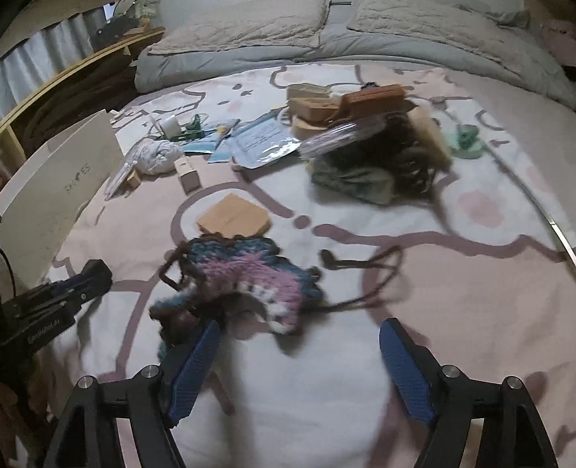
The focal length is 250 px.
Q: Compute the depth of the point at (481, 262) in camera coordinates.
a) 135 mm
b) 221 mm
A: a
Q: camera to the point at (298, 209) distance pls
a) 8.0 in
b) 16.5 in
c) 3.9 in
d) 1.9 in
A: a
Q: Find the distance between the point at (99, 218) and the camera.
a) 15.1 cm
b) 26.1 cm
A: b
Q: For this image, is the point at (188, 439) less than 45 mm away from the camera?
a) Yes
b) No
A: b
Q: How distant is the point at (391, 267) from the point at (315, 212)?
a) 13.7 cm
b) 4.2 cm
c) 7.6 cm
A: c
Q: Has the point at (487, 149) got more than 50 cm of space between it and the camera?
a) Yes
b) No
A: b
